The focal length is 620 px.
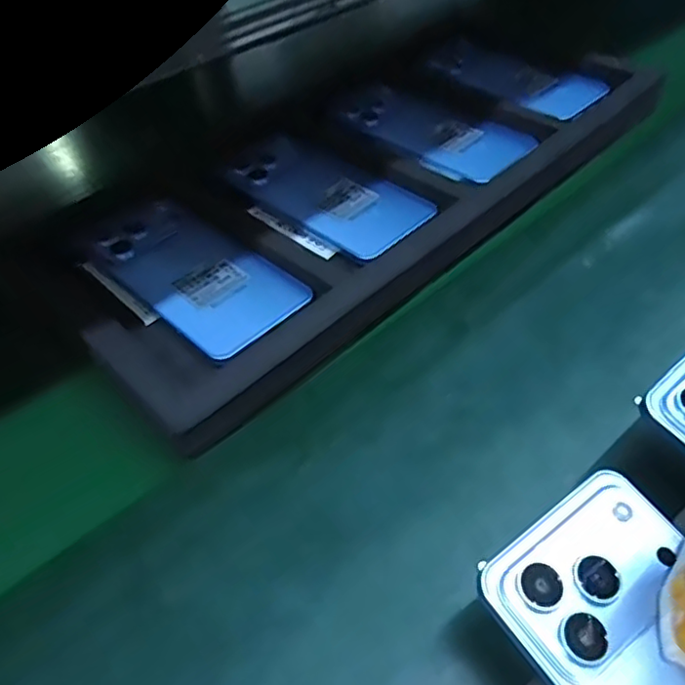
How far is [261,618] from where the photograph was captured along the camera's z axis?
0.26m

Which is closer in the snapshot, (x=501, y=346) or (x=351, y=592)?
(x=351, y=592)

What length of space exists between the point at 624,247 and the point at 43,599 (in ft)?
1.24

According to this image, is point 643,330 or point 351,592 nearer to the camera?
point 351,592

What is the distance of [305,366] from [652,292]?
21.6 centimetres

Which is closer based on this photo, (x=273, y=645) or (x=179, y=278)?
(x=273, y=645)

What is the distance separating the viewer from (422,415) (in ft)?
1.06

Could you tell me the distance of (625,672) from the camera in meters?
0.20

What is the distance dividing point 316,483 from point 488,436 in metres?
0.09

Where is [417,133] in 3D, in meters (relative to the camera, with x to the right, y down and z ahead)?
(0.058, -0.162, 0.483)

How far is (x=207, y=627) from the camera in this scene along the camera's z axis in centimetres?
25.5

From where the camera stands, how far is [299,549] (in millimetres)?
276

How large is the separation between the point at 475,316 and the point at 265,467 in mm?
152

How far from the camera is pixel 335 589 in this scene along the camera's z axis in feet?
0.87

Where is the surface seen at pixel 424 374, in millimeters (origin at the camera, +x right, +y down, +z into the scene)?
(45, 17, 342)

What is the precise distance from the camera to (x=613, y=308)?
37.3cm

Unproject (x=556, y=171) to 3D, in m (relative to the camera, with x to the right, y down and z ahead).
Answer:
(0.149, -0.119, 0.435)

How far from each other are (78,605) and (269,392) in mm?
133

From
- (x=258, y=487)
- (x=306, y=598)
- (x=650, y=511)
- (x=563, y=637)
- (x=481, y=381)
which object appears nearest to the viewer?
(x=563, y=637)

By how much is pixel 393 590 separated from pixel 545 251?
239mm

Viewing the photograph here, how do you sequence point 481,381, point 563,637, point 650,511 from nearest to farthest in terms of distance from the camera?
1. point 563,637
2. point 650,511
3. point 481,381

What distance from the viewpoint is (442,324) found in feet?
1.20

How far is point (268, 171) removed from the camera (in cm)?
46.0
